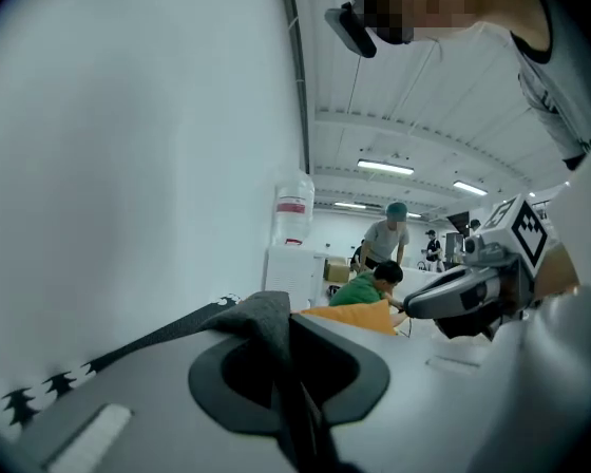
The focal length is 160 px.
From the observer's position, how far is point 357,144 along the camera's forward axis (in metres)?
2.60

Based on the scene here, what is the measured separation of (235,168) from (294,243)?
0.60 metres

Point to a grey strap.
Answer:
(258, 317)

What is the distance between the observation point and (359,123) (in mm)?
1934

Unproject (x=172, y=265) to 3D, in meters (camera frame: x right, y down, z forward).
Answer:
(-0.250, 0.059, 0.268)

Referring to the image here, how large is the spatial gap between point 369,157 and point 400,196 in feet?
7.83

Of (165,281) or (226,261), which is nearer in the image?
(165,281)

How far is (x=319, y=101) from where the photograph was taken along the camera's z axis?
1.80 metres

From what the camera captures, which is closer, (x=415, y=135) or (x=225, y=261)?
(x=225, y=261)

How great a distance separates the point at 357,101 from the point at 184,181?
2.43 metres

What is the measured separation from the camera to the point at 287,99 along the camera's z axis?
1.13 metres

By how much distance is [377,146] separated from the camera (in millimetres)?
2558

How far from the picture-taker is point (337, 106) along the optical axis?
6.028ft

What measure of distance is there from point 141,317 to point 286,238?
2.744ft

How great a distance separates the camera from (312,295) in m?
1.91

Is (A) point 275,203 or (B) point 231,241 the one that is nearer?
(B) point 231,241

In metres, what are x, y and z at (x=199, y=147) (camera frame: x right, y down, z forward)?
(-0.220, -0.212, 0.308)

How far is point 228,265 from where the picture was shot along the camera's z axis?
509 millimetres
